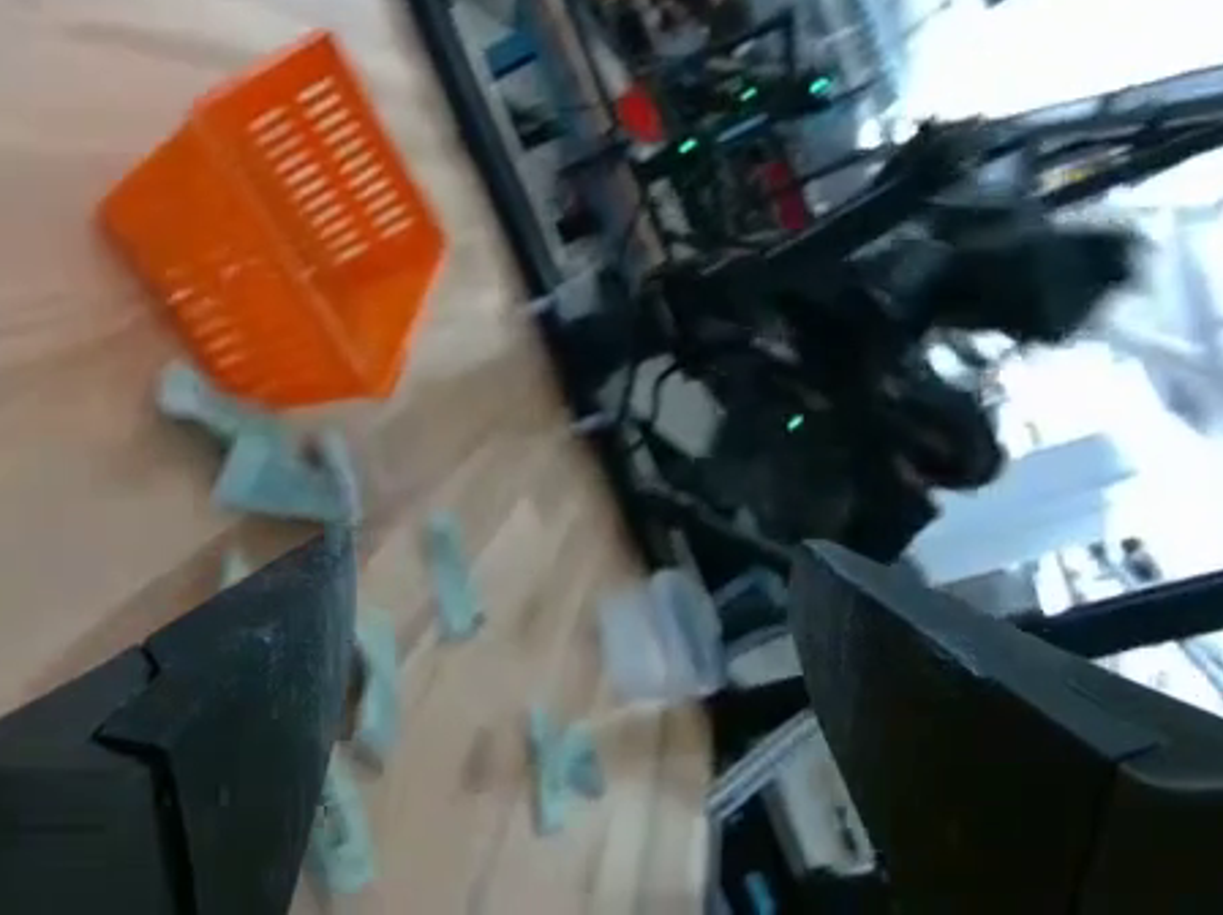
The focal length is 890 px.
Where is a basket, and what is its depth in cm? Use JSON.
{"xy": [325, 205], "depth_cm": 40.9}
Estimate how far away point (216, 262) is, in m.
0.283
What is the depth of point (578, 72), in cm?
179.6
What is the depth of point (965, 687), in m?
0.073
